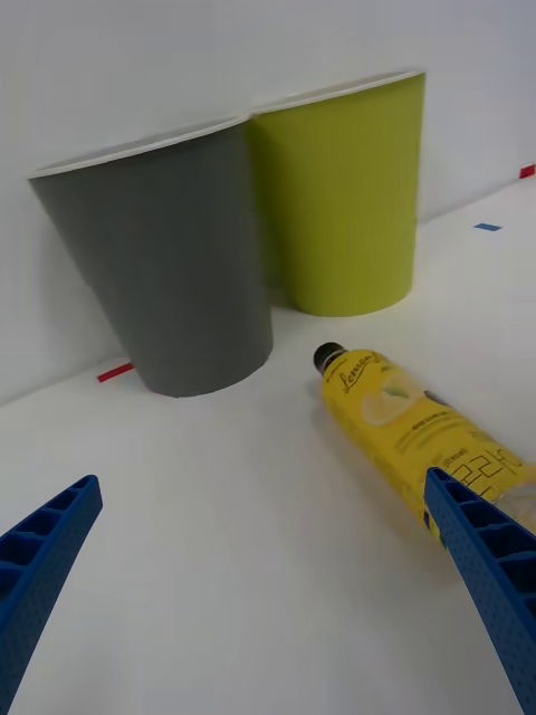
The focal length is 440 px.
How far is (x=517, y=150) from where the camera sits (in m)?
0.773

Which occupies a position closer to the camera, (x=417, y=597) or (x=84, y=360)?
(x=417, y=597)

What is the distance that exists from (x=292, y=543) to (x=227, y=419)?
0.488ft

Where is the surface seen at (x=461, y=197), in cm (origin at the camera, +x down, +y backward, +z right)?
(-28.1, -75.1, 33.6)

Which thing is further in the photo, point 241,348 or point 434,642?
point 241,348

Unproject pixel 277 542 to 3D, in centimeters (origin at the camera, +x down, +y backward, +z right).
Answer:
(11.8, -28.2, 0.7)

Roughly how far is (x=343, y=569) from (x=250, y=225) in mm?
294

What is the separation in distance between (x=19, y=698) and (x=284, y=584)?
154mm

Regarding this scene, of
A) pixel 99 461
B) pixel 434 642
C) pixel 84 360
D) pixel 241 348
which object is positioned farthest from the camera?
pixel 84 360

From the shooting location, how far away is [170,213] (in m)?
0.339

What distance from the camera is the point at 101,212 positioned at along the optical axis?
332 millimetres

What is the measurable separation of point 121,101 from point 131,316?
0.807 feet

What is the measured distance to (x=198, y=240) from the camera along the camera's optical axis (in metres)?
0.361

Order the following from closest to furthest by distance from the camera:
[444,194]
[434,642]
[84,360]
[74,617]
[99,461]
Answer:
1. [434,642]
2. [74,617]
3. [99,461]
4. [84,360]
5. [444,194]

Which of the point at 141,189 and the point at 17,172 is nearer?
the point at 141,189

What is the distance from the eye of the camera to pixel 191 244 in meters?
0.360

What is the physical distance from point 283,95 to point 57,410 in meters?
0.462

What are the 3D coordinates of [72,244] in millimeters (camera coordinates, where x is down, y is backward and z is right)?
(-98, -371, -165)

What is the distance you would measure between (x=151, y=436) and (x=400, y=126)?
0.369 meters

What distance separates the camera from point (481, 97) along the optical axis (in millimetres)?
691

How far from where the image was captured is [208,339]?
0.412 m

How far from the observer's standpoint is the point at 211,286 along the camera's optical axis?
38.8 cm

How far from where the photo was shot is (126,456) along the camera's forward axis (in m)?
0.390
